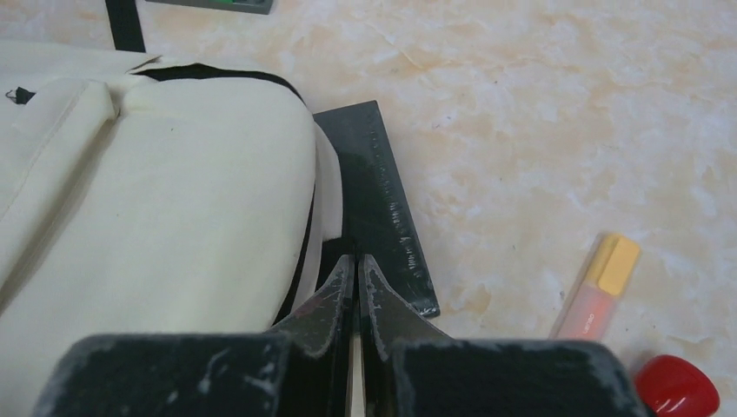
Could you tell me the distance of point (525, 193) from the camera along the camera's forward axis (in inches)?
11.15

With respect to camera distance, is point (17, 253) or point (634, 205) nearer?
point (17, 253)

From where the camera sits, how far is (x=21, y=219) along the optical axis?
0.193 metres

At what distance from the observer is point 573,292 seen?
0.842 ft

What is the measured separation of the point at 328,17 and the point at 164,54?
0.510 feet

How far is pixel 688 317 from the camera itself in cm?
24.8

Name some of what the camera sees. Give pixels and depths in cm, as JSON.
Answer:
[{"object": "black ruler", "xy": [383, 190], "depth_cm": 24.2}, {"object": "yellow cap", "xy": [615, 262], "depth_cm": 24.6}]

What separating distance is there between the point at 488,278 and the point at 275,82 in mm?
195

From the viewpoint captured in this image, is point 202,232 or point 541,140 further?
point 541,140

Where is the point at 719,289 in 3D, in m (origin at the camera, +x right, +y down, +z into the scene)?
(0.239, 0.054, 0.254)

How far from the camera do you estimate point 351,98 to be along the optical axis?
0.318 metres

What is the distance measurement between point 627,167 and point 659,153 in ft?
0.097

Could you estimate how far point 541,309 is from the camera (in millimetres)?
254

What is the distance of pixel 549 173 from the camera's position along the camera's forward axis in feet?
0.945

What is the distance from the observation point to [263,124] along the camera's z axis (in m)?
0.227

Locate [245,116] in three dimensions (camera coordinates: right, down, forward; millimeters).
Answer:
(-76, -58, 230)

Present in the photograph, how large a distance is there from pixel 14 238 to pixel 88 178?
0.150 feet

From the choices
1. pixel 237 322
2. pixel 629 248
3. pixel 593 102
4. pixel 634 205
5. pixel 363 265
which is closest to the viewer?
pixel 363 265
